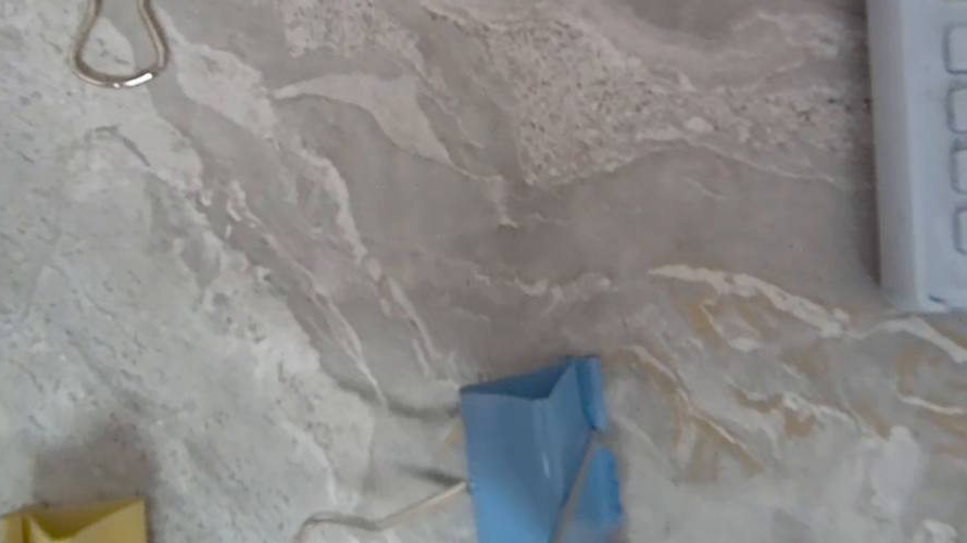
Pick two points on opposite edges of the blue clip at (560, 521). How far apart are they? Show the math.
Actual span ~ 2.9 cm
Opposite edges: (477, 533), (622, 513)
Apparent span = sqrt((622 - 477)**2 + (533 - 513)**2) = 146 px
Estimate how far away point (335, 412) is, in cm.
14.9
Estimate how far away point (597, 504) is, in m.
0.140
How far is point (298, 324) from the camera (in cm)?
15.0
